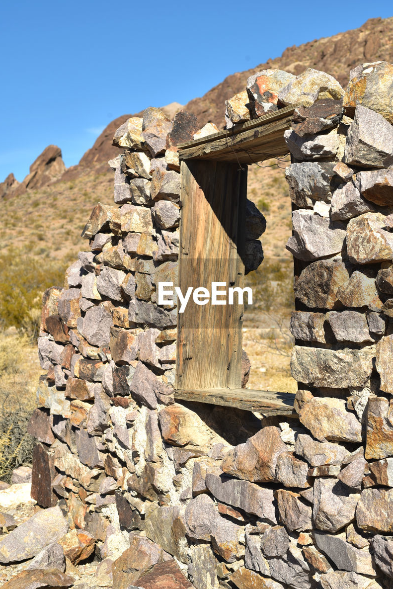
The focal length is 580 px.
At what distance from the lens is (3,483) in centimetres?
594

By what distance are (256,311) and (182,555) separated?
392 inches

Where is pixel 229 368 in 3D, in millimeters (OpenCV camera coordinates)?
(235, 519, 4086)

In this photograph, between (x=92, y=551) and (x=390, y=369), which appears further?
(x=92, y=551)

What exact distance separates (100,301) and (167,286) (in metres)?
1.15

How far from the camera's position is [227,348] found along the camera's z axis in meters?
4.07

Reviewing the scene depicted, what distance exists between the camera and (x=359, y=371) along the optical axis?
240 cm

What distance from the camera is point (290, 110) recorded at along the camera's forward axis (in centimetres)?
279

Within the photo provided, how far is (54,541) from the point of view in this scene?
4657 mm

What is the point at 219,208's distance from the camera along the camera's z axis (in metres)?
4.00

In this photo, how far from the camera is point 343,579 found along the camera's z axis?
7.76 ft

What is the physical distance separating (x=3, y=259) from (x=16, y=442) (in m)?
14.5

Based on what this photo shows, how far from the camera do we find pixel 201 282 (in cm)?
390

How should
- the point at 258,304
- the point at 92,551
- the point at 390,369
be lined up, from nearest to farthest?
1. the point at 390,369
2. the point at 92,551
3. the point at 258,304

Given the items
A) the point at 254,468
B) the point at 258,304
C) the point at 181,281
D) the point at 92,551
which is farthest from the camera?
the point at 258,304

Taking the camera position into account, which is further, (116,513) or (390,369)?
(116,513)

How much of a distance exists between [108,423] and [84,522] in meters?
0.93

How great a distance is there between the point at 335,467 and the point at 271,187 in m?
23.6

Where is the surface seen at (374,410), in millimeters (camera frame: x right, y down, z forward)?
(700, 456, 2268)

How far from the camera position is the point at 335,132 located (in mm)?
2551

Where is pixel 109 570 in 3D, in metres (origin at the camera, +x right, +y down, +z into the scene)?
(-0.63, 1.98, 4.16)

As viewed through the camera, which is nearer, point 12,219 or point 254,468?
point 254,468

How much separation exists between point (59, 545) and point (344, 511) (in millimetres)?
2777
